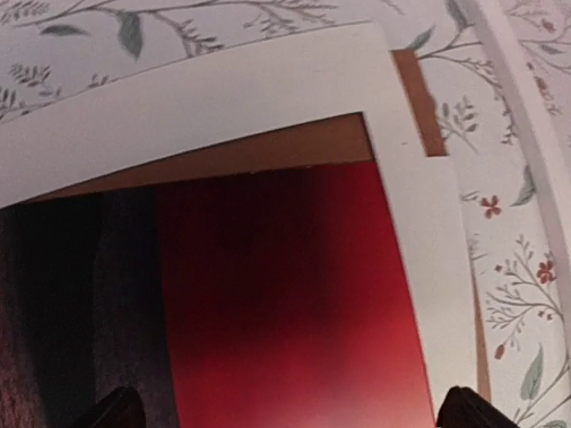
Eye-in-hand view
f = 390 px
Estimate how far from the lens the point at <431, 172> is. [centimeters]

17.6 cm, roughly.

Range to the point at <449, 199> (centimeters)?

The depth is 17.5 cm.

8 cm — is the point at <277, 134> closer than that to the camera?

Nope

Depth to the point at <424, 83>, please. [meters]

0.184 m from the camera.

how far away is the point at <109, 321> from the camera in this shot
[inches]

6.6 in, roughly.

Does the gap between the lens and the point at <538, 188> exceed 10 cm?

Yep

